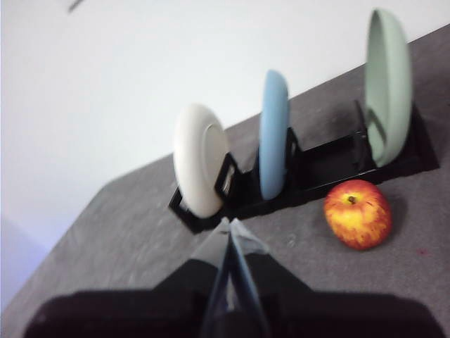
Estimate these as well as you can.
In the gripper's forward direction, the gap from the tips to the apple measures 17.9 centimetres.
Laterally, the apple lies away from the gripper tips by 13.3 centimetres to the right.
